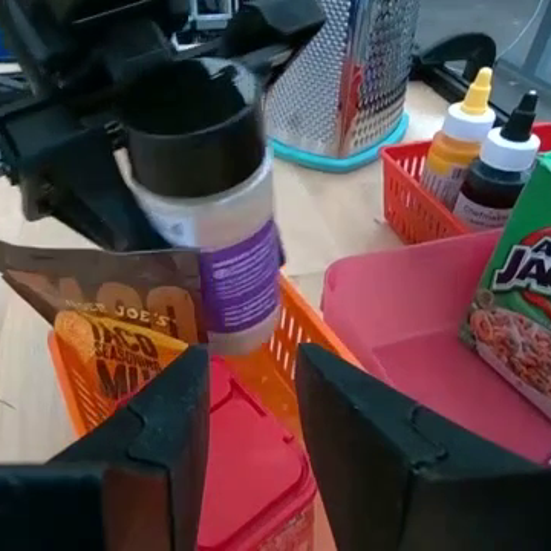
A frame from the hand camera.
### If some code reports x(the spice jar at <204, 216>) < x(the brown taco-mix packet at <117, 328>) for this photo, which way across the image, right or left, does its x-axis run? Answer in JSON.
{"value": "left"}

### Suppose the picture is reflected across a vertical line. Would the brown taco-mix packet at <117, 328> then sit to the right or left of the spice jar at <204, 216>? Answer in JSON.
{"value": "right"}

